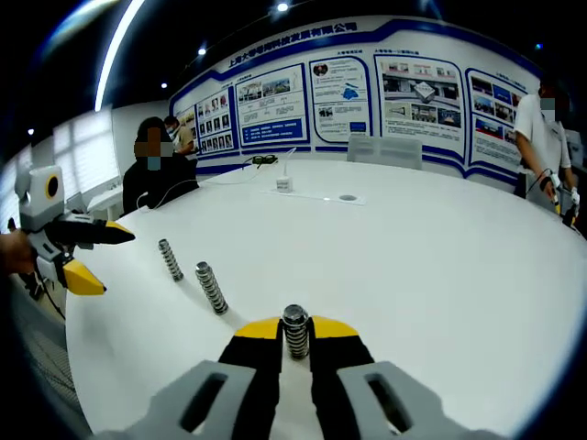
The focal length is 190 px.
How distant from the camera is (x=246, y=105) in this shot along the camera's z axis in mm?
2371

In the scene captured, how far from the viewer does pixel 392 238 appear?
10.57 inches

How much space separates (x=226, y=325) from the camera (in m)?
0.154

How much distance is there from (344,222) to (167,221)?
1.358ft

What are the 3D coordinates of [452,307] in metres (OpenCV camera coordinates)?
(0.161, 0.084, 0.138)

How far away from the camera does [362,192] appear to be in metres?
0.480

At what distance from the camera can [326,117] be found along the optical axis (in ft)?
6.409

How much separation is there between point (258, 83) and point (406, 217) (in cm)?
276.2

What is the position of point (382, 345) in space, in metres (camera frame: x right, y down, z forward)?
(0.070, 0.097, 0.125)

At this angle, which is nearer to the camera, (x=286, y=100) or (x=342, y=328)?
(x=342, y=328)

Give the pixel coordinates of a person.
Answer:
(158, 175)

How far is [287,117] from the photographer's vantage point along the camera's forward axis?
7.169 feet

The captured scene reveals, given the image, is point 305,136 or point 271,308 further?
point 305,136

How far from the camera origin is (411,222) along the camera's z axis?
1.026 ft

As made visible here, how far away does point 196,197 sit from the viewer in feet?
1.859

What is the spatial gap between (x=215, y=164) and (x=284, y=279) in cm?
362.4

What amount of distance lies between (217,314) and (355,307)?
0.135 meters

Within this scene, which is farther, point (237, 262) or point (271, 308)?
point (237, 262)
